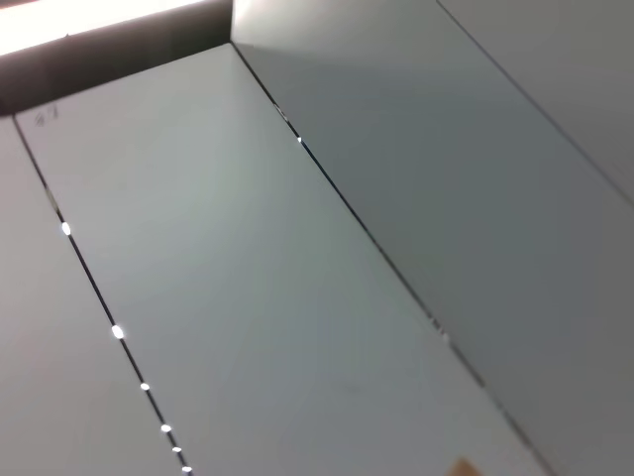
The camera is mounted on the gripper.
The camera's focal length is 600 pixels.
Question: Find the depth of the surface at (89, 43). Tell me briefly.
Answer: 1.414 metres.

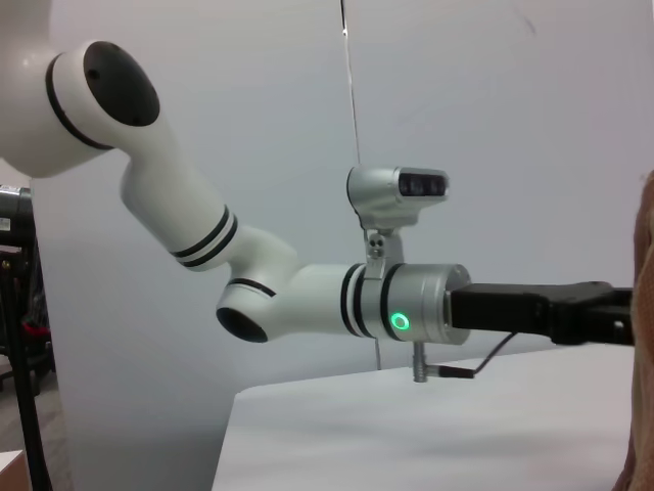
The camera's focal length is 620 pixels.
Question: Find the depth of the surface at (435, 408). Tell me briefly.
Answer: 0.666 metres.

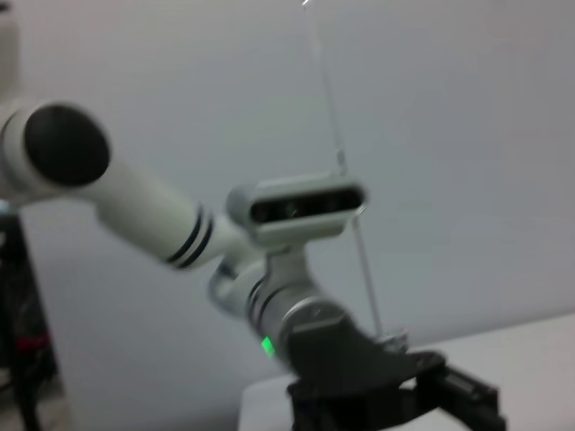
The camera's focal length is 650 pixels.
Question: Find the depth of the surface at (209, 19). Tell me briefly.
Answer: 0.821 metres.

